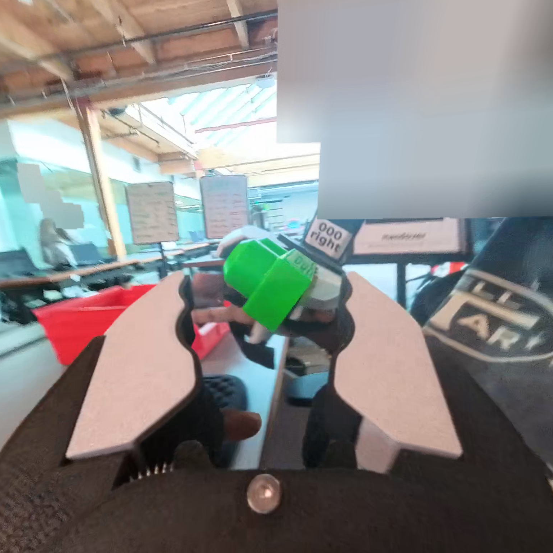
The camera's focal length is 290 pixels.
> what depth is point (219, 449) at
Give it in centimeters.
Maybe 23.2 cm.
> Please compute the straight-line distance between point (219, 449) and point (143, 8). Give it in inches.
They're about 183.5 in apart.
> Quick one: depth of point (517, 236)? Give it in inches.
Close to 9.6 in.
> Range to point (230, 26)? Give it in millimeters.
Its depth is about 3759 mm.
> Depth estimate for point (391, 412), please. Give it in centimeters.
6.5 cm from the camera.
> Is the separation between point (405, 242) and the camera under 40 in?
yes
